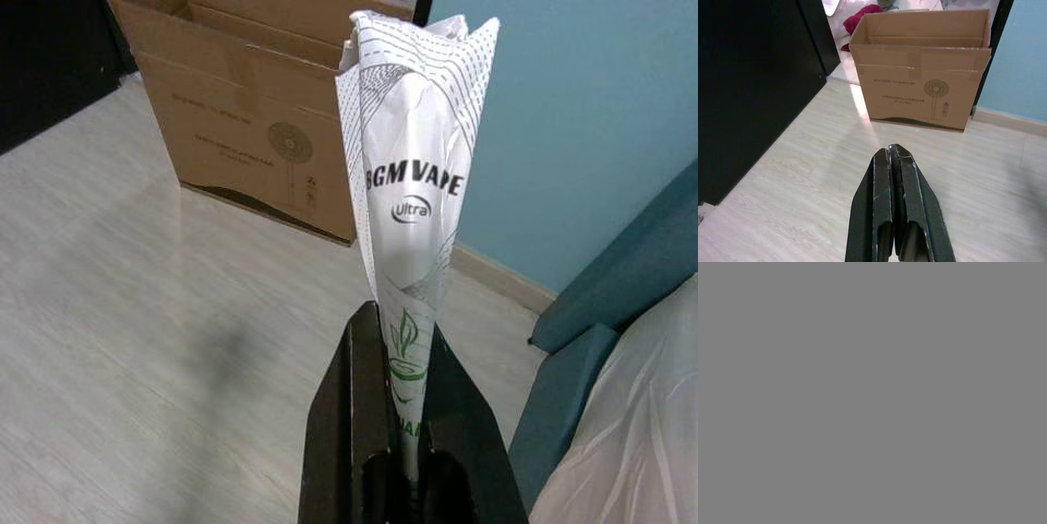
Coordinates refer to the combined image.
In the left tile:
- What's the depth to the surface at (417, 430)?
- 6.8 cm
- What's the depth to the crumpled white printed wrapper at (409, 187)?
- 6.3 cm
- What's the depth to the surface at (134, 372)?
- 77.2 cm
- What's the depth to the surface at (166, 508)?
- 67.7 cm
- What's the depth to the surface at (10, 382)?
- 73.9 cm
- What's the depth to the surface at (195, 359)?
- 79.6 cm
